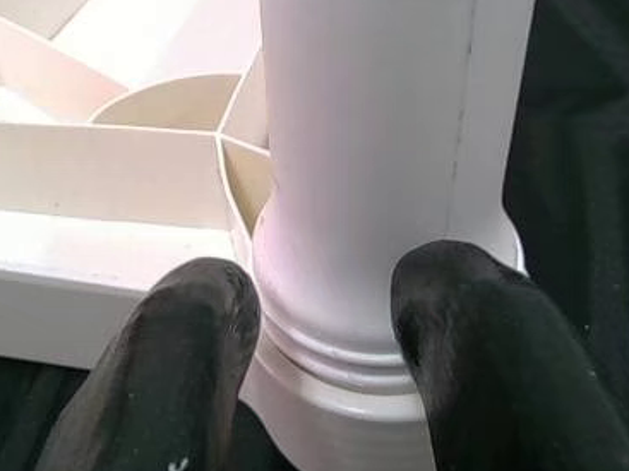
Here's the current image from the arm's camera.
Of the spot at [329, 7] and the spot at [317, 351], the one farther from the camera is the spot at [317, 351].
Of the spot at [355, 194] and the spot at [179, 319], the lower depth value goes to the spot at [179, 319].
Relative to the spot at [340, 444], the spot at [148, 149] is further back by 5.2 centimeters.
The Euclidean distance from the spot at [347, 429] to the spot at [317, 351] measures 1.4 centimeters.
